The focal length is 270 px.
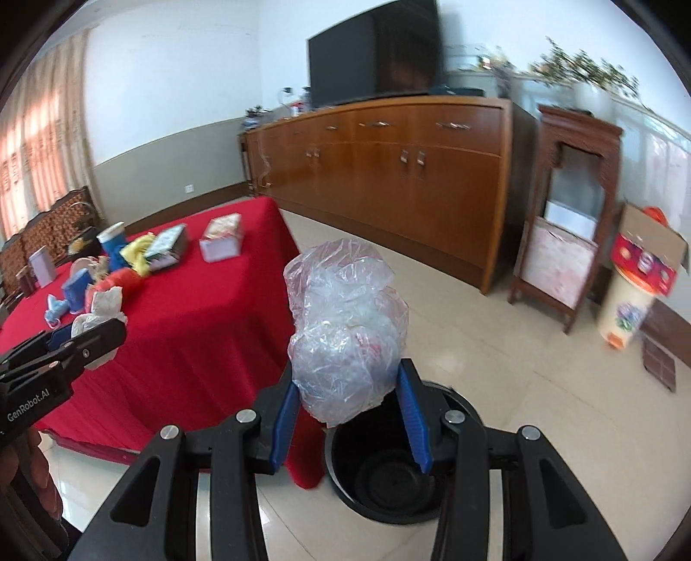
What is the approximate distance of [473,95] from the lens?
28.94 inches

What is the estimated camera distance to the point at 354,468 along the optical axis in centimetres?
45.9

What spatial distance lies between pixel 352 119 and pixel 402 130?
326 mm

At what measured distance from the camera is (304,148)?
4.962ft

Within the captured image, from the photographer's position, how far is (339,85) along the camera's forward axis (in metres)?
1.366

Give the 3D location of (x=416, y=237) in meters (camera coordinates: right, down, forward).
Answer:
(0.311, -0.281, 1.179)

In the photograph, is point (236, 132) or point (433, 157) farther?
point (236, 132)

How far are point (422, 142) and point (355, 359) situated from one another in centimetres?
107.5

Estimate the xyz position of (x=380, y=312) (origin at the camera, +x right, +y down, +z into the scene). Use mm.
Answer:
(15, 7, 122)

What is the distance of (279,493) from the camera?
45.3cm

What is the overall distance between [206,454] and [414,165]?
45.58 inches

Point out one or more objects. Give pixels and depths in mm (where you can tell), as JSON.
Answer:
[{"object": "black trash bin", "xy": [384, 479], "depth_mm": 477}, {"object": "bucket", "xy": [638, 276]}, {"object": "white bag", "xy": [101, 311]}, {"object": "small cabinet", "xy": [566, 207], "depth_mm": 742}, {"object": "red table", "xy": [194, 327], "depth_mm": 253}, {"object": "crumpled clear plastic bag", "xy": [345, 327]}]

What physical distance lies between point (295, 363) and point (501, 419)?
0.678 metres

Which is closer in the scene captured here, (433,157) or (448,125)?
(448,125)

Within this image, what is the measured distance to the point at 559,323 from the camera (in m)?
0.812

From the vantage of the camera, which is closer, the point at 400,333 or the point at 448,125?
the point at 400,333

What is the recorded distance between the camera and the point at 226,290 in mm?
281

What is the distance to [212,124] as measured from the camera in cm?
213.4
